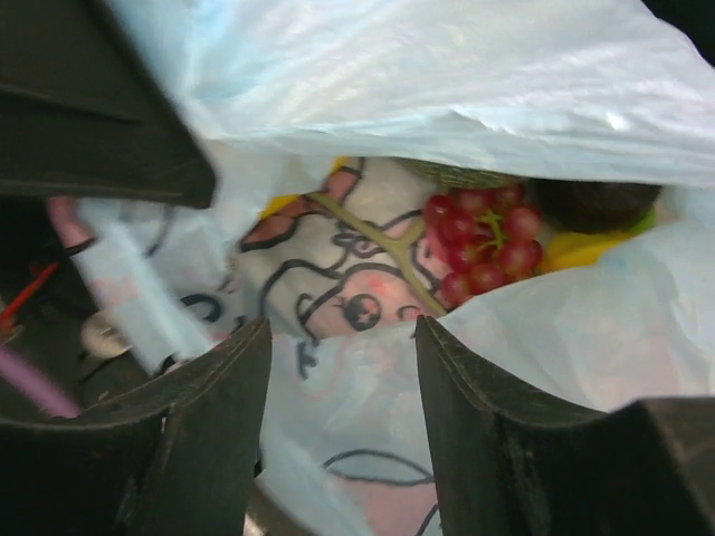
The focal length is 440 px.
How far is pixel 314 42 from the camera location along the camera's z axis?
14.4cm

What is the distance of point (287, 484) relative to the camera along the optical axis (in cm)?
24.0

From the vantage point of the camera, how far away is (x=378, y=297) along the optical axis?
0.261m

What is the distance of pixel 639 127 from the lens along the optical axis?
0.482ft

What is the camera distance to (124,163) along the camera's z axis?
0.386 feet

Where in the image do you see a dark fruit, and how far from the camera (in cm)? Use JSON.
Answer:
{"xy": [592, 203], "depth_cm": 23.3}

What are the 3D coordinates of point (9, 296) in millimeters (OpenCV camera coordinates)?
(-203, 15, 250)

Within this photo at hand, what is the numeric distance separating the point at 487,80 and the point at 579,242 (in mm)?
138

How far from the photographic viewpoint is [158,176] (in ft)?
0.414

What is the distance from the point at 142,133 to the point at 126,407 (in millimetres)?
78

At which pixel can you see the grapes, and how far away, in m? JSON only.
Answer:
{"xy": [480, 239], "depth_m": 0.252}

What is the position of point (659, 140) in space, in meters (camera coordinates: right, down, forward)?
(0.102, -0.045, 0.148)

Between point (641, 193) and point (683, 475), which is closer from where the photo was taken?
point (683, 475)

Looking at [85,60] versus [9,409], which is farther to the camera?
[9,409]

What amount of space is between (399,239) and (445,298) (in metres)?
0.045

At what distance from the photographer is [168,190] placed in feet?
0.425

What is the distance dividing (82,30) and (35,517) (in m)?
0.107

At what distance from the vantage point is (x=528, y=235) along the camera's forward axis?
0.248 meters

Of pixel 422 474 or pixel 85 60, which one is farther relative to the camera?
pixel 422 474
